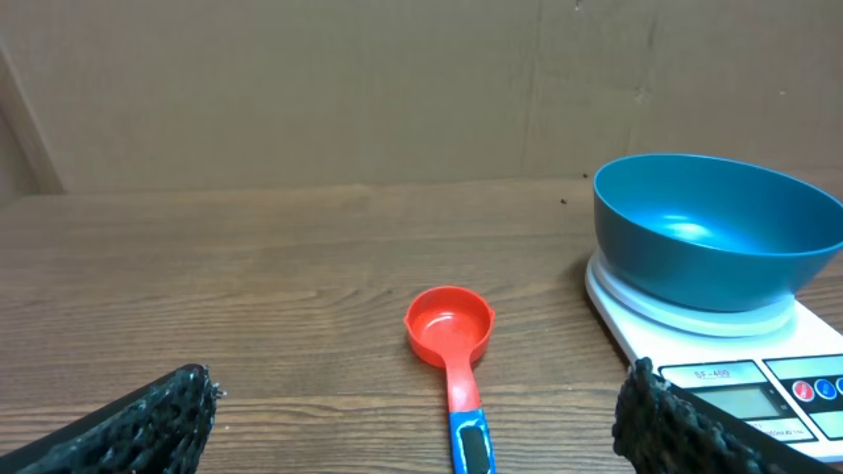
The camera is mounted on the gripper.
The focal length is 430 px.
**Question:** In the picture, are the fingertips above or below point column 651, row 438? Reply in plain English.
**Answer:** In the picture, the fingertips are above point column 651, row 438.

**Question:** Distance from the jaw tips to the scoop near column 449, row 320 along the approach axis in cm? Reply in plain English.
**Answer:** Moving straight along its axis, the tool tip reaches the level of the scoop near column 449, row 320 after 20.5 cm.

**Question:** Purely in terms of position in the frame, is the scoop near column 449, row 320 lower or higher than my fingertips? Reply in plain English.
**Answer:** In the frame, the scoop near column 449, row 320 appears higher than the fingertips.

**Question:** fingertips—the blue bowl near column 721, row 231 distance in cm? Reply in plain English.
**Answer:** Measured at the fingertips, my distance to the blue bowl is 39.2 cm.

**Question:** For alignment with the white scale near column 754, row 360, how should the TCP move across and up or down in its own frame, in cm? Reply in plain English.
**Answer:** The alignment correction needed for the white scale near column 754, row 360 in the tool frame is 22.4 cm to the right and 12.7 cm down.

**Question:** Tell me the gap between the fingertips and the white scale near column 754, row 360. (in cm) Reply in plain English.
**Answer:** The gap between the jaw tips and the white scale is about 29.8 cm.

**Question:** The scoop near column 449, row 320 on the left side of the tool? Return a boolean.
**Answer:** False

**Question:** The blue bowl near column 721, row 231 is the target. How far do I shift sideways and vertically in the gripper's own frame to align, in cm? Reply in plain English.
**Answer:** To line the gripper up with the blue bowl near column 721, row 231 in its own frame, it should move 26.6 cm to the right and 8.9 cm down.

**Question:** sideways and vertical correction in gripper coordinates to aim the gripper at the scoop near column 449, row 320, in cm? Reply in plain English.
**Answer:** To line the gripper up with the scoop near column 449, row 320 in its own frame, it should move 2.1 cm to the right and 13.6 cm down.

